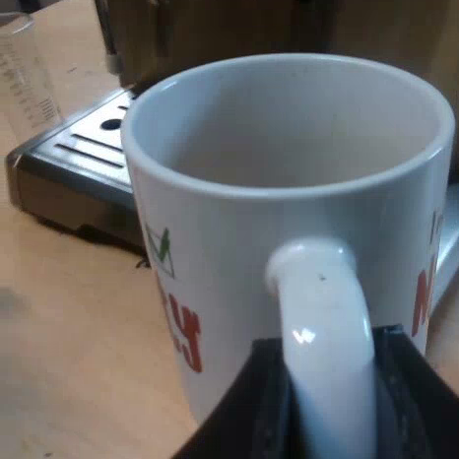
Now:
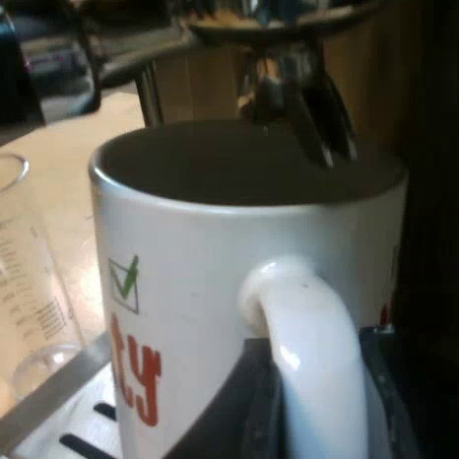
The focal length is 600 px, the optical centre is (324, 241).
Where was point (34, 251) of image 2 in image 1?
[36, 67]
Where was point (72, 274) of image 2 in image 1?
[56, 101]
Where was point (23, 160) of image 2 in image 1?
[29, 14]
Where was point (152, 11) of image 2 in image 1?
out of view
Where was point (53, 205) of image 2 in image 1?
[42, 62]
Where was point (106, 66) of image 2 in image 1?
out of view
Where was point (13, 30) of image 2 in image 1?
out of view
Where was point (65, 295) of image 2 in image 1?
[53, 100]
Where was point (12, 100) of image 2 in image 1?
out of view
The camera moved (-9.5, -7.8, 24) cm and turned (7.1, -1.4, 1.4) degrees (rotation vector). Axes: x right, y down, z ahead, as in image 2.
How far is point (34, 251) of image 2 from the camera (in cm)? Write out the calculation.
Match in image 1: (36, 67)
Lens distortion: small
With the camera's turn undone = (36, 67) rotated by (-7.1, 1.4, -1.4) degrees = (58, 153)
Disparity in y = 153 − 251 = -98 px
Pixels from centre = 153 − 241 = -88 px
Depth = (focal length × move down − pixels from centre × move ahead) / disparity = (600 × (-7.8) − (-88) × 24) / (-98) = (-4680 − (-2112)) / (-98) = -2568 / (-98) = 26.2 cm
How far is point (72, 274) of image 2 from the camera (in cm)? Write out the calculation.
Match in image 1: (56, 101)
Lens distortion: small
With the camera's turn undone = (56, 101) rotated by (-7.1, 1.4, -1.4) degrees = (76, 185)
Disparity in y = 185 − 274 = -89 px
Pixels from centre = 185 − 241 = -56 px
Depth = (focal length × move down − pixels from centre × move ahead) / disparity = (600 × (-7.8) − (-56) × 24) / (-89) = (-4680 − (-1344)) / (-89) = -3336 / (-89) = 37.5 cm
